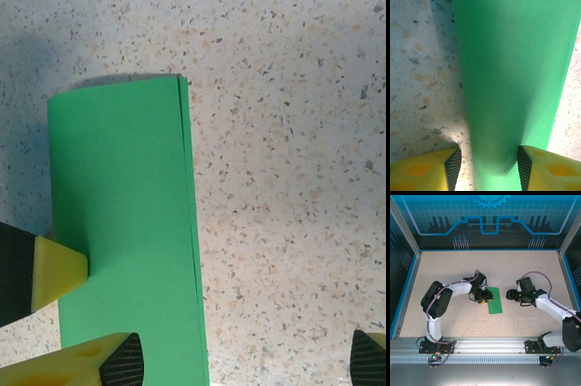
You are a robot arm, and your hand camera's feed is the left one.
Tell me the distance between the camera and the paper at (121, 203).
1) 0.108 meters
2) 0.386 meters
3) 0.204 meters
4) 0.729 meters
-> 3
Does the end effector need a leftward or rightward shift to align with the paper at (121, 203)?
1) right
2) left
-> 2
